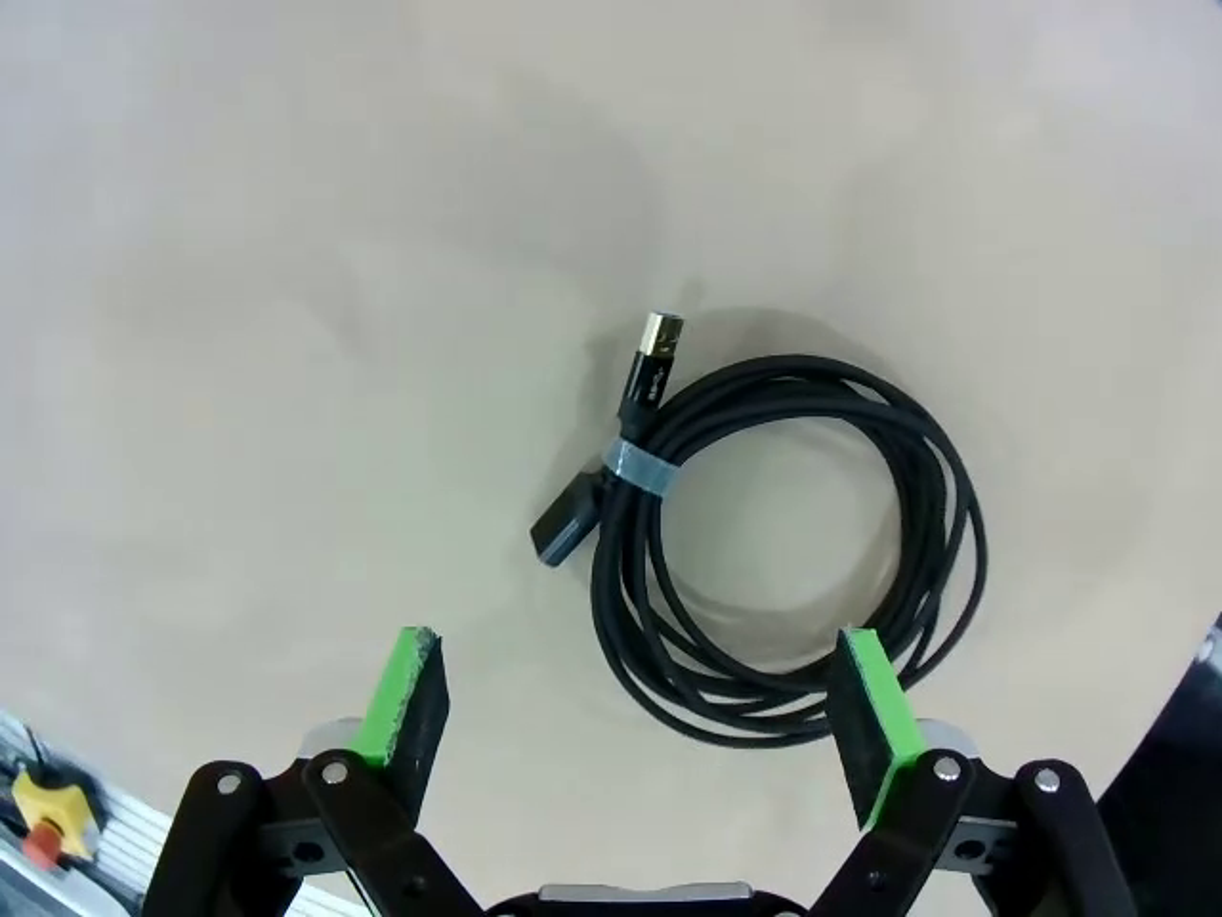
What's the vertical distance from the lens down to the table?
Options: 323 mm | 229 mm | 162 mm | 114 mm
229 mm
